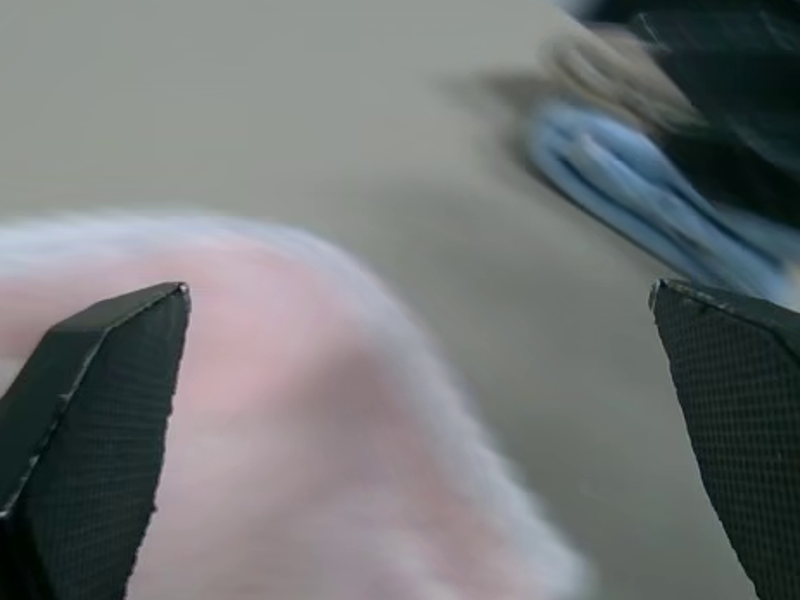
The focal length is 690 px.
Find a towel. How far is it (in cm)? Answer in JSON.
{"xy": [610, 170], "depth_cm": 37.0}
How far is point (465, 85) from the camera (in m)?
0.447
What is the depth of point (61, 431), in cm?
6.3
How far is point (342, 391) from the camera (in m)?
0.209
